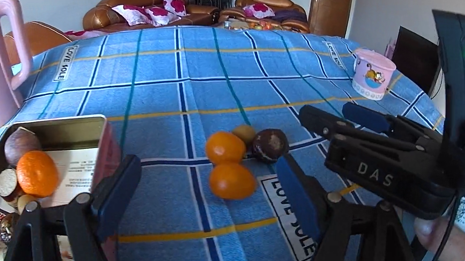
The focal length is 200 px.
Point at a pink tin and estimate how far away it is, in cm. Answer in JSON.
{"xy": [375, 69], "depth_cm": 29.0}
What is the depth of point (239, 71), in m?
0.349
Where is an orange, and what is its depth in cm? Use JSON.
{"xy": [224, 147], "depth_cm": 18.1}
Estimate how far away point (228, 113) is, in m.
0.263
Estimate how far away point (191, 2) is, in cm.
368.9
